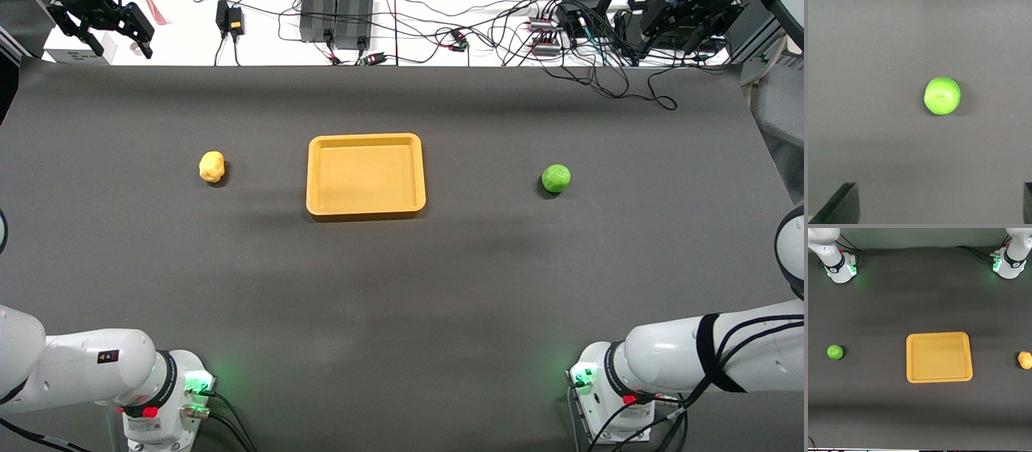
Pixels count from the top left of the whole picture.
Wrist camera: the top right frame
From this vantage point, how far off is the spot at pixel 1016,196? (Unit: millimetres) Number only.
649
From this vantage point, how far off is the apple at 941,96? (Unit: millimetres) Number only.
555
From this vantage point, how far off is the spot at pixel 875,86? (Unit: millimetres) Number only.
648
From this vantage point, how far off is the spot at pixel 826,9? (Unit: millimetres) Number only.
629
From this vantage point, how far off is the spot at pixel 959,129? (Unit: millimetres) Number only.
638
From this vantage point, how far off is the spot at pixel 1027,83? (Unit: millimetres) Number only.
591
